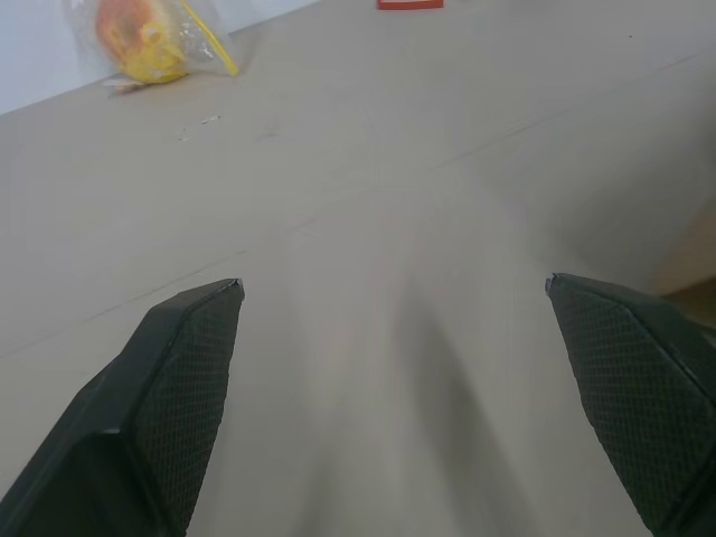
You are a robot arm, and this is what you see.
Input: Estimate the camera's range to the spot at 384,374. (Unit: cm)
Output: 15.5 centimeters
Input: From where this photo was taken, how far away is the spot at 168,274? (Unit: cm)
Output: 22.5 centimeters
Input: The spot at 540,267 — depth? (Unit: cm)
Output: 17.3 centimeters
